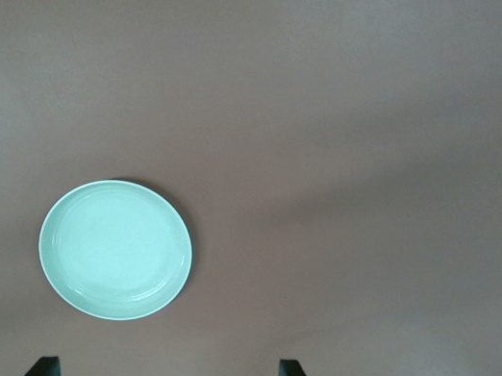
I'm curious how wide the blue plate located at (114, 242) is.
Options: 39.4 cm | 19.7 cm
19.7 cm
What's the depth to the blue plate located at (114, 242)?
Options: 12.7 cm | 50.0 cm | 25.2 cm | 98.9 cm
50.0 cm
